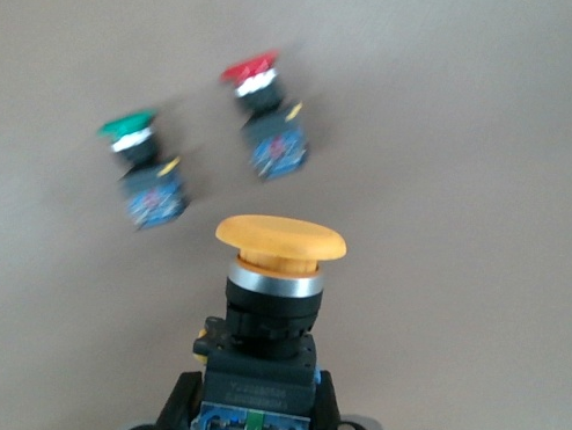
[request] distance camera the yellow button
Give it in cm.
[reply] The yellow button sits about 12.7 centimetres away.
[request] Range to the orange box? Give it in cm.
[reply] The camera can't see the orange box from here.
